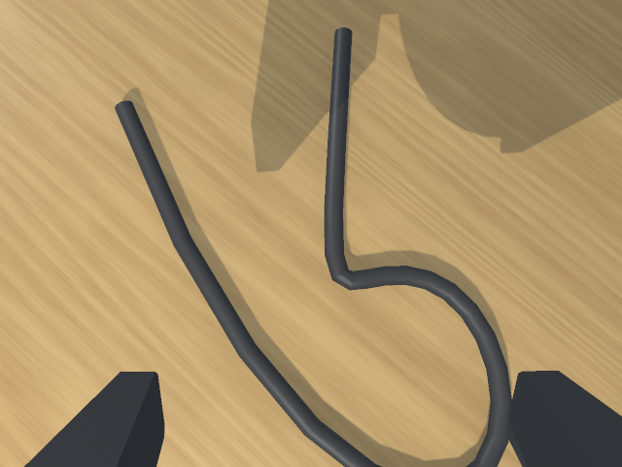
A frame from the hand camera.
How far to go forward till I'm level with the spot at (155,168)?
8.5cm
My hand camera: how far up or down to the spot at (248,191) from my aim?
up: 1.2cm
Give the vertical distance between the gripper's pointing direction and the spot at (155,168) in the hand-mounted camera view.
up: 2.1cm
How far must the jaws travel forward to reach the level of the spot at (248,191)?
8.9cm
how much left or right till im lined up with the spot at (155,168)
left: 5.3cm
